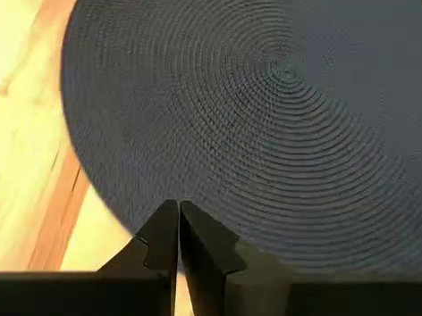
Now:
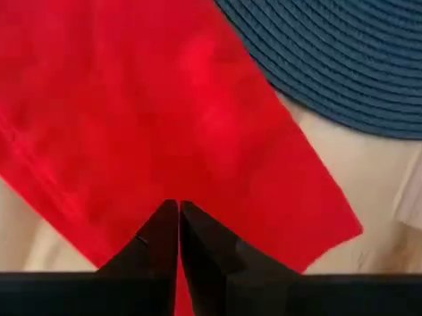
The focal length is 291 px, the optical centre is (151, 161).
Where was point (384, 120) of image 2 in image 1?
[292, 242]
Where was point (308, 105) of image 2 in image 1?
hidden
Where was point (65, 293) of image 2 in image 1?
on the gripper
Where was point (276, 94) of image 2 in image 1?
hidden
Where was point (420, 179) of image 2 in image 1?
hidden
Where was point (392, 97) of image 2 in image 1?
[293, 225]
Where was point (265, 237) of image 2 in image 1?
out of view
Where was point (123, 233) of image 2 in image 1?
out of view
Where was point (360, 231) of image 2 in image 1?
out of view
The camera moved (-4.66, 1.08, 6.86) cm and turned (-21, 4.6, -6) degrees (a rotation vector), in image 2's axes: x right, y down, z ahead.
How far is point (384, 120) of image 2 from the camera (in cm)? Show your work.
In image 1: (292, 242)
Lens distortion: small
With the camera's turn undone = (292, 242) rotated by (21, -4.6, 6) degrees = (256, 145)
Parallax in x = 256 − 384 = -128 px
Pixels from centre = 256 − 151 = 105 px
Depth = (focal length × move right − pixels from centre × move ahead) / parallax = (291 × (-4.66) − 105 × 6.86) / (-128) = (-1356.06 − 720.3) / (-128) = -2076.36 / (-128) = 16.2 cm
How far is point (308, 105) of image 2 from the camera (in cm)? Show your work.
In image 1: hidden, so can't triangulate
Depth by eye ≈ 14.9 cm
